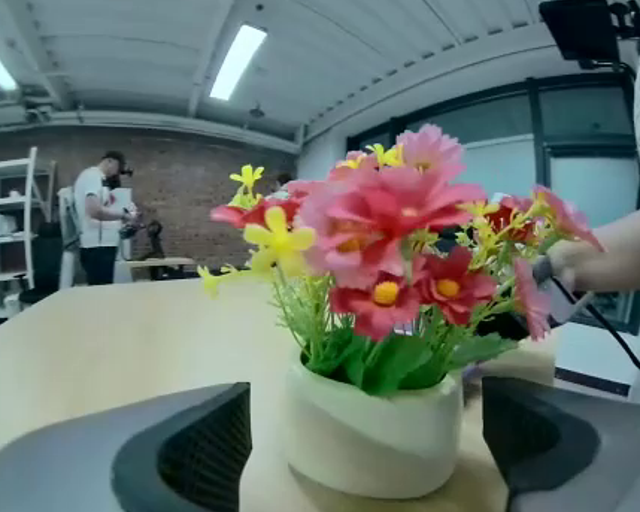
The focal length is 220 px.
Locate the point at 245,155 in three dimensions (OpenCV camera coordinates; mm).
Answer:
(-1314, -1704, 3790)

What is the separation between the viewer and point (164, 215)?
3.213m

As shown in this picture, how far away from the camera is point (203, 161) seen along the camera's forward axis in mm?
3461

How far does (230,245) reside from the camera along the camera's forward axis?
12.303 ft

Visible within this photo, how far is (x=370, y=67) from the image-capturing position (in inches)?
86.79

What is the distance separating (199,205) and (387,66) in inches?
126.70

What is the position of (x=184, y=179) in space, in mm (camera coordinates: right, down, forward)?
(-2119, -1174, 3327)

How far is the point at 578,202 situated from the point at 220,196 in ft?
14.856

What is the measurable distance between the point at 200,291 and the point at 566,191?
2.578 meters

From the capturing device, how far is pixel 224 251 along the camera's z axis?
12.156ft

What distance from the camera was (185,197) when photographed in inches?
132.28

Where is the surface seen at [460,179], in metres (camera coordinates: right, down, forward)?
(1.458, -0.857, 2.059)

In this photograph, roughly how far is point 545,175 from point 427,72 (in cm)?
160.1

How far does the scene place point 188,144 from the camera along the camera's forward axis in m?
3.307

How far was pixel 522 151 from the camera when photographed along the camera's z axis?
1479mm

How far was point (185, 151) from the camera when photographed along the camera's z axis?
3.302 meters
